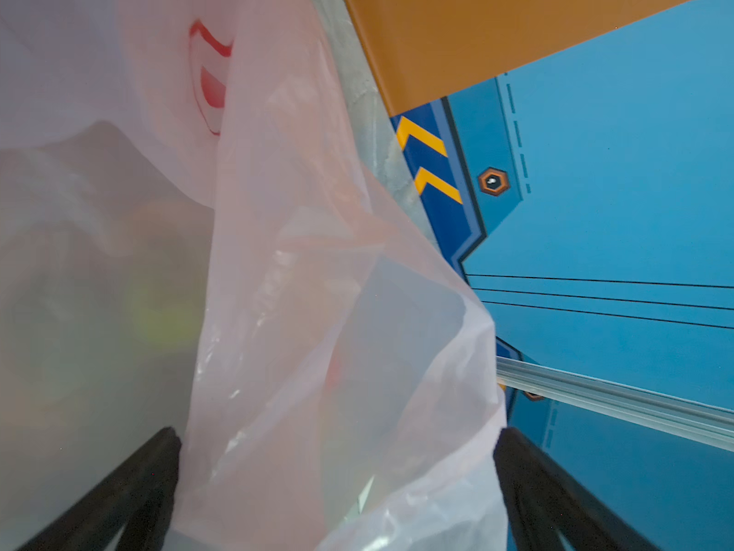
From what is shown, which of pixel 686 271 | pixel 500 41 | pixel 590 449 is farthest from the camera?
pixel 590 449

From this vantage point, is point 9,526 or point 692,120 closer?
point 9,526

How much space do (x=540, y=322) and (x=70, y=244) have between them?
70.5 cm

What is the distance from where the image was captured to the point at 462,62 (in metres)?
0.394

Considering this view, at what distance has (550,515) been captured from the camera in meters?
0.078

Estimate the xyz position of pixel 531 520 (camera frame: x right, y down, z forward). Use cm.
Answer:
(4.2, 6.0, 8.6)

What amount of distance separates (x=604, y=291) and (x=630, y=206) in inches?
5.93

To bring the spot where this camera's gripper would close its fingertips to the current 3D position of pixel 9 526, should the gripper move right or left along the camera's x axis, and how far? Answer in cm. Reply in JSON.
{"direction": "left", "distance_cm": 19.0}

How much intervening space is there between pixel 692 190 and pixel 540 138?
16.7 centimetres

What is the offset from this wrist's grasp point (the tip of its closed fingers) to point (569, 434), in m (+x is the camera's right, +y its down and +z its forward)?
(0.401, 0.241, 0.550)

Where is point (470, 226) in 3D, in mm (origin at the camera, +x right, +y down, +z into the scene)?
(179, -82, 560)

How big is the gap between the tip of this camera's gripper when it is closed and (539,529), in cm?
5.5

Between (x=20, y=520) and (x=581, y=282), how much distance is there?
0.665 metres

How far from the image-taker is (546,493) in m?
0.078

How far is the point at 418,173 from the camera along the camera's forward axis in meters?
0.538

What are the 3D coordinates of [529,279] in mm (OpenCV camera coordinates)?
(286, 6, 578)

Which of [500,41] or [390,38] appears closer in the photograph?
[500,41]

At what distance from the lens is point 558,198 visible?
1.496ft

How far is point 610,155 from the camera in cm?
39.2

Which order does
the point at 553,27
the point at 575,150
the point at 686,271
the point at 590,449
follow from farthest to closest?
1. the point at 590,449
2. the point at 686,271
3. the point at 575,150
4. the point at 553,27

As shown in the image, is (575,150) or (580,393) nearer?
(575,150)

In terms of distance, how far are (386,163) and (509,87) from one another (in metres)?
0.174

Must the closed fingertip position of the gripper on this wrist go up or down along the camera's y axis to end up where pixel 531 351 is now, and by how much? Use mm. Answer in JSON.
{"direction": "down", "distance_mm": 106}

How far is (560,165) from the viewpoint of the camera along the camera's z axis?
42.5 cm

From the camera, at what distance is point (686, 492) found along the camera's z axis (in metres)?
0.533

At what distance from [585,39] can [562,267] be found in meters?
0.305

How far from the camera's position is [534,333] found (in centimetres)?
66.4
